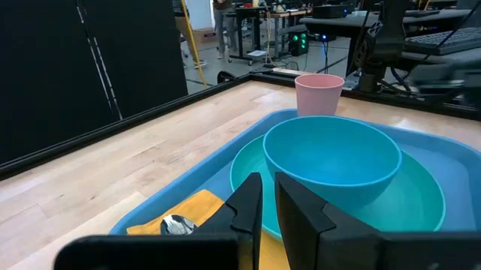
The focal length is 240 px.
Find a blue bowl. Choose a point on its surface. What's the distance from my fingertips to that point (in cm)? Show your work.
Where the fingertips would meet: pixel (265, 180), depth ≈ 11.0 cm
Blue bowl: pixel (331, 151), depth ≈ 34.5 cm
Ahead = object depth - fingertip depth = 34.5 - 11.0 = 23.5 cm
Right of the fingertips ≈ 11.6 cm
Down from the fingertips ≈ 0.0 cm
Distance = √(ahead² + right² + down²) = √(23.5² + 11.6² + 0.0²) = 26.2 cm
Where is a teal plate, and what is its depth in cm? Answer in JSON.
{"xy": [408, 209], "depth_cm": 28.6}
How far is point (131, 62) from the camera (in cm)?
234.2
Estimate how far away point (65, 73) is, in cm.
190.4
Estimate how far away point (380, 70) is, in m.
0.605
